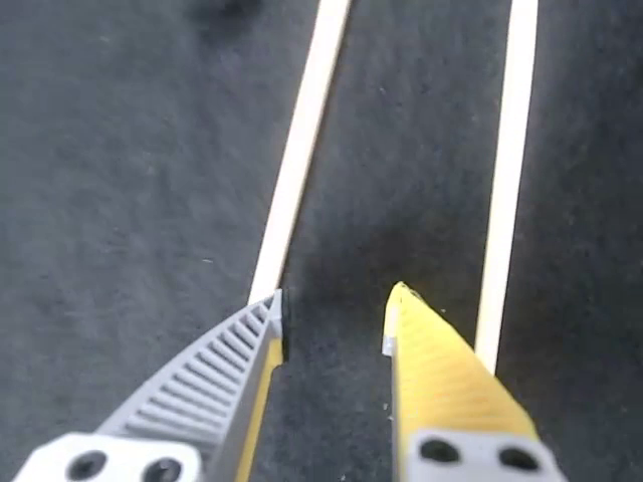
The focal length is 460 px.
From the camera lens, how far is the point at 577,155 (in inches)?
4.69

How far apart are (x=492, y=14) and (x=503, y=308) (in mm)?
78

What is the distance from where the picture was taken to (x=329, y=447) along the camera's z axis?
0.477 ft

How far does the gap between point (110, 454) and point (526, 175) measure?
0.113 m

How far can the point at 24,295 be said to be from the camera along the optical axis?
0.481 ft

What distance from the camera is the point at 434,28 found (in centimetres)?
11.6

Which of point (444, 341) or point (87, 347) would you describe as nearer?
point (444, 341)

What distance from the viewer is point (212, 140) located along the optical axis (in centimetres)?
12.9

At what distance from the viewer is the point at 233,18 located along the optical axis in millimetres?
121

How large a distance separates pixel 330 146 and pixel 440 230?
0.039 metres

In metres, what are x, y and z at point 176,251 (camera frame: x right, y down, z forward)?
(-0.040, 0.005, 0.137)

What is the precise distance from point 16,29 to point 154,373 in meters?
0.107

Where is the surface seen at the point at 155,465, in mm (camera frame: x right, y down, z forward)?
(-24, 36, 71)

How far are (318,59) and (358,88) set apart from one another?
0.042ft

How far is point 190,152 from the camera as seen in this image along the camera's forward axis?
13.0cm

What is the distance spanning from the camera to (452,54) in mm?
117

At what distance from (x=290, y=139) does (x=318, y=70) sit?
1.9 centimetres

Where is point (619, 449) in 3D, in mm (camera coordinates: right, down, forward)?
(92, 64, 135)

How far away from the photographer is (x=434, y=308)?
0.133m
